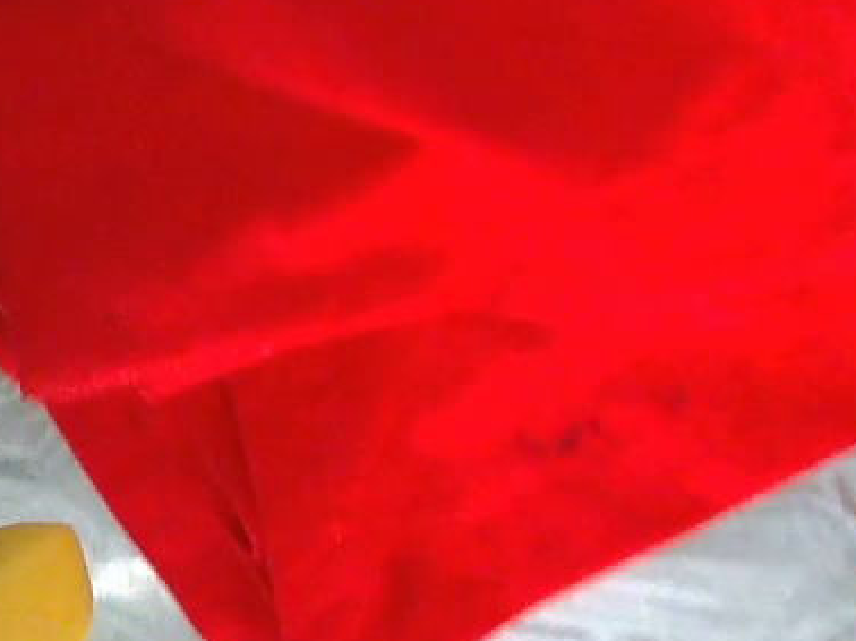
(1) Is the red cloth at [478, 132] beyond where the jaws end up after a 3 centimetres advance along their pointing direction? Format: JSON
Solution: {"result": true}
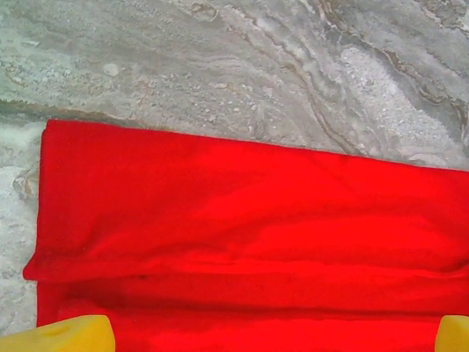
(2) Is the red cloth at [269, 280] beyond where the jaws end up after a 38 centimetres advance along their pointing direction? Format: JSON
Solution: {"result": false}
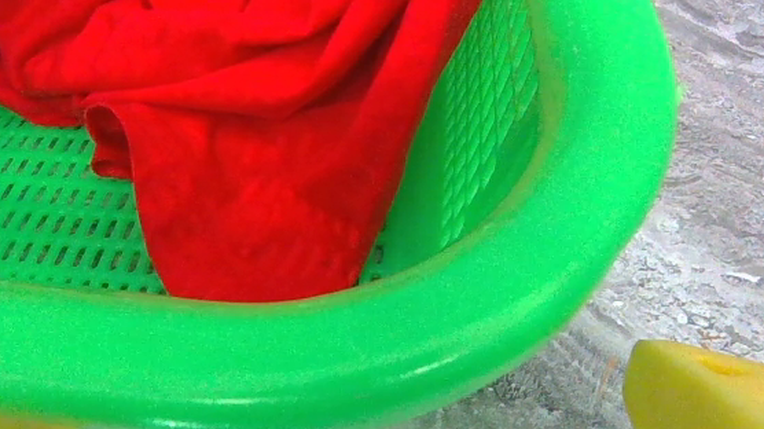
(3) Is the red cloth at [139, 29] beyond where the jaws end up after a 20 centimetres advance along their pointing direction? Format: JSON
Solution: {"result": false}
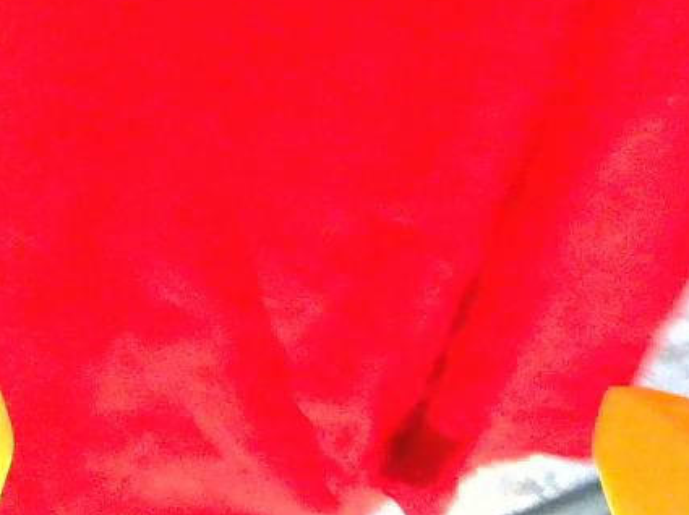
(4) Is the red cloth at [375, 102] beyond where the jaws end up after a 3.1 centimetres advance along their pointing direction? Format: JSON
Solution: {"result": true}
